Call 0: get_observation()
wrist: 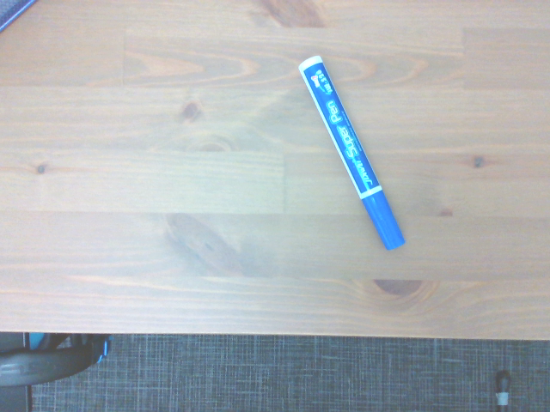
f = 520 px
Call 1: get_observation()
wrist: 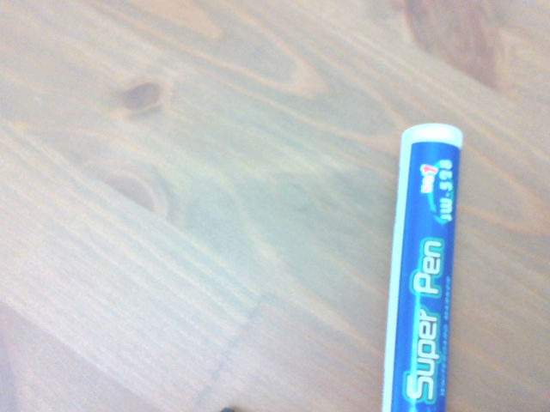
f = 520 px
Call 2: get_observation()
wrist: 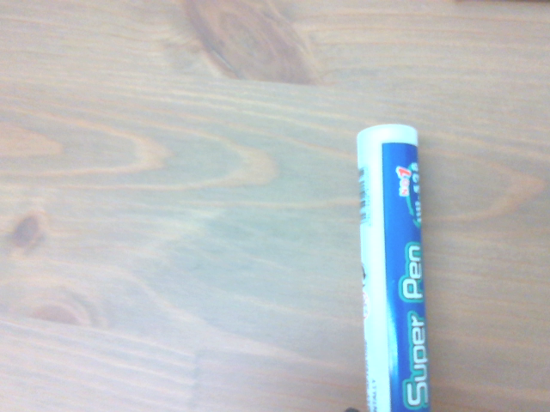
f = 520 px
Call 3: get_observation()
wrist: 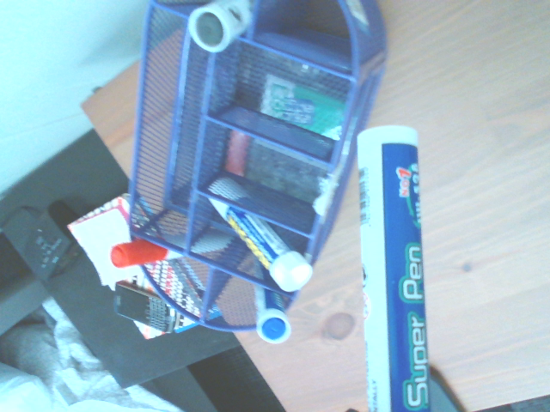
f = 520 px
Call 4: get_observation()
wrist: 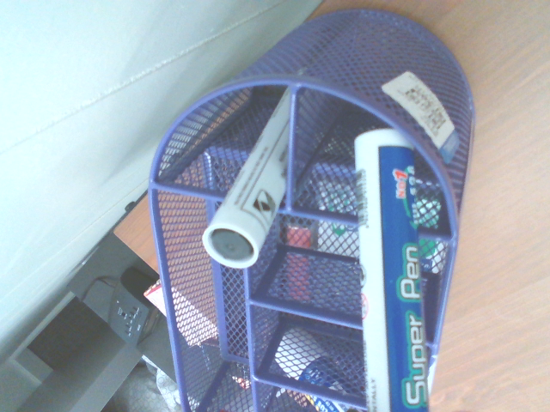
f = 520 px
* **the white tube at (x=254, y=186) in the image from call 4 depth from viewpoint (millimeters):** 157
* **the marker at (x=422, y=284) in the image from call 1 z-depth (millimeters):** 139
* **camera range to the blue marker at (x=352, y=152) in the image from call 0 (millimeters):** 362
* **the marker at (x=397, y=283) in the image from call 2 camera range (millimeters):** 143
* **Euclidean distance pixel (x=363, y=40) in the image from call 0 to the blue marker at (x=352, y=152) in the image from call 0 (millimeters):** 85
